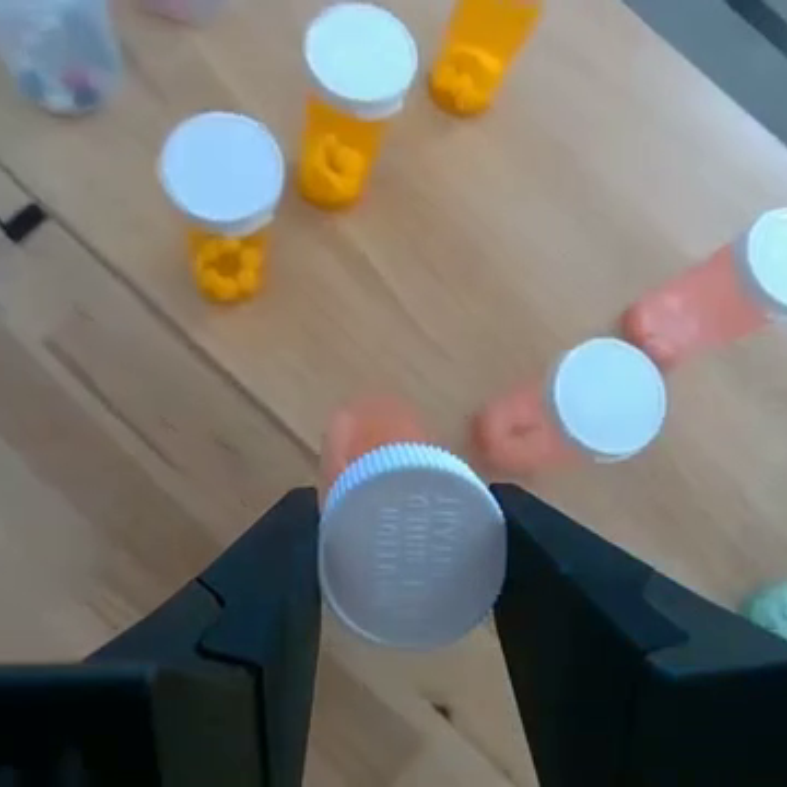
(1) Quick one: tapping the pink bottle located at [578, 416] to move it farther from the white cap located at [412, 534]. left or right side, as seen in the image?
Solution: left
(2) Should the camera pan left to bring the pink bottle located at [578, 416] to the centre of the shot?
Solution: no
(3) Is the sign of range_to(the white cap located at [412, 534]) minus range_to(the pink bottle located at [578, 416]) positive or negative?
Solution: negative
